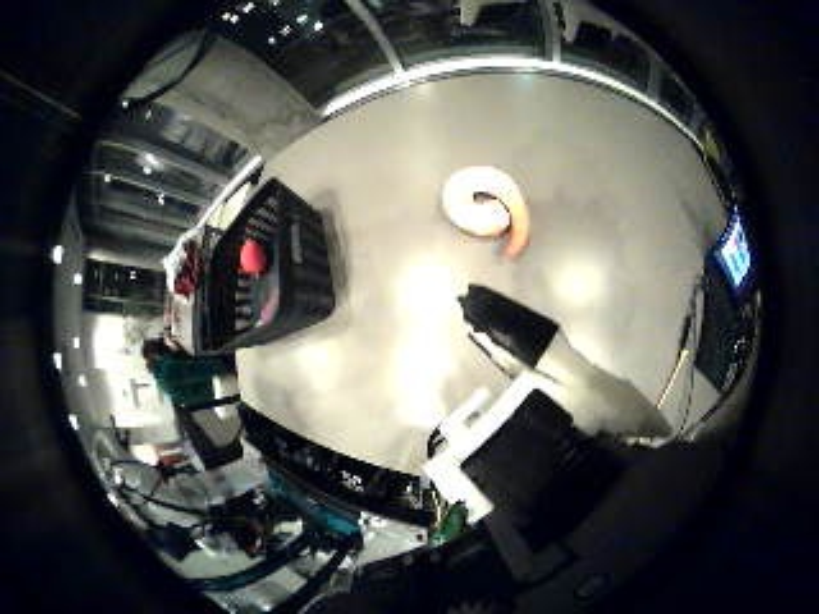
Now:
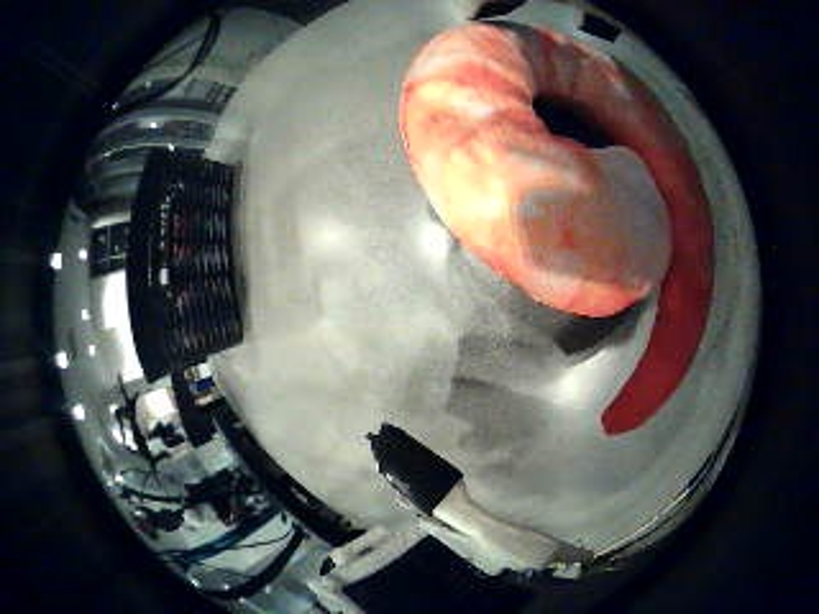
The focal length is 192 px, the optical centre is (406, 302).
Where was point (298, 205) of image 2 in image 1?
[393, 228]
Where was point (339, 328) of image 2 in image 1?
[421, 268]
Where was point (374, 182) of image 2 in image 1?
[430, 219]
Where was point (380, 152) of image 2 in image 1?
[430, 209]
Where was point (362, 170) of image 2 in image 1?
[424, 215]
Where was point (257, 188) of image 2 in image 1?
[355, 222]
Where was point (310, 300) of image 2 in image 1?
[405, 262]
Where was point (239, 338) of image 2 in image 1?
[331, 310]
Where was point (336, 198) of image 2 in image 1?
[415, 224]
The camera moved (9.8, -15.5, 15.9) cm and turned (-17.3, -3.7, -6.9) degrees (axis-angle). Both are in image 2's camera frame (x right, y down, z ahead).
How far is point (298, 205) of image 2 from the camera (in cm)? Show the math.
Match in image 1: (393, 228)
Lens distortion: too large to triangulate
Depth by eye ~ 11.9 cm
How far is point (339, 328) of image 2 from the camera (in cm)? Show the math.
Match in image 1: (421, 268)
Lens distortion: small
Without the rotation = (421, 268) rotated by (17.3, 3.7, 6.9) degrees = (444, 205)
Disparity in y = 205 - 328 = -123 px
Pixels from centre = 205 - 302 = -97 px
Depth = (focal length * move down - pixels from centre * move ahead) / disparity = (192 * (-15.5) - (-97) * 15.9) / (-123) = (-2976 - (-1542.3)) / (-123) = -1433.7 / (-123) = 11.7 cm
